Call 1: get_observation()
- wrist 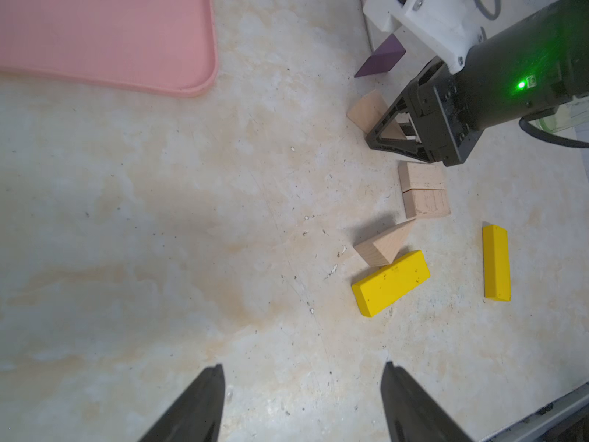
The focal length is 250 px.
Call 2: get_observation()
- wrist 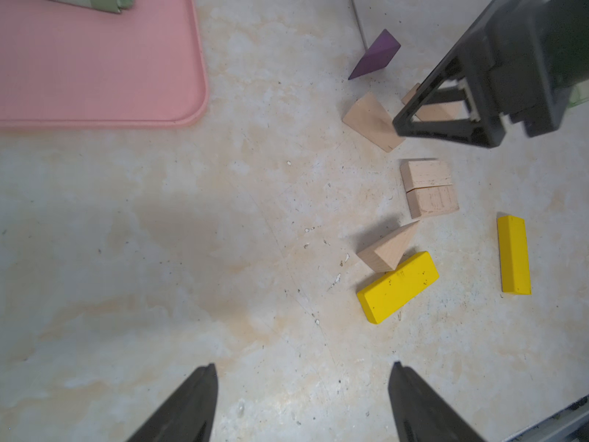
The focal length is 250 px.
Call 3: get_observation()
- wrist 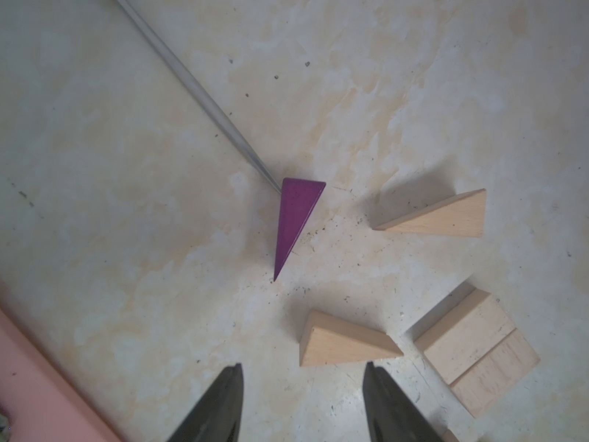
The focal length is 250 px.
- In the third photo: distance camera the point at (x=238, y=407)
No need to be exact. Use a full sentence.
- The point at (x=238, y=407) lies at roughly 3 inches from the camera.
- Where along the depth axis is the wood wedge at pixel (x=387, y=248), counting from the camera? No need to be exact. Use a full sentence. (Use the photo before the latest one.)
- From where the picture was taken, the wood wedge at pixel (x=387, y=248) is about 9 inches away.
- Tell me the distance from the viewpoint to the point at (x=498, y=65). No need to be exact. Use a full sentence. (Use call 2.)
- The camera is separated from the point at (x=498, y=65) by 5 inches.
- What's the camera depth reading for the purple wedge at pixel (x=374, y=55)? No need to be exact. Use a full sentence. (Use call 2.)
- The range from the camera to the purple wedge at pixel (x=374, y=55) is 11 inches.
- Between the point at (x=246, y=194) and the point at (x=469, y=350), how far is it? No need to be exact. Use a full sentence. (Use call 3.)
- Taking depth into account, the point at (x=469, y=350) and the point at (x=246, y=194) are 7 inches apart.
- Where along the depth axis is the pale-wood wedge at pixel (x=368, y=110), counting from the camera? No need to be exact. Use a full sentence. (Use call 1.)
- In camera coordinates, the pale-wood wedge at pixel (x=368, y=110) has a depth of 10 inches.
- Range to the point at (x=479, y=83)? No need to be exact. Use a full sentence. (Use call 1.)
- The distance between the lens and the point at (x=479, y=83) is 7 inches.
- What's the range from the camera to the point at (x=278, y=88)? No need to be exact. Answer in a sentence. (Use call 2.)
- The distance between the camera and the point at (x=278, y=88) comes out to 10 inches.
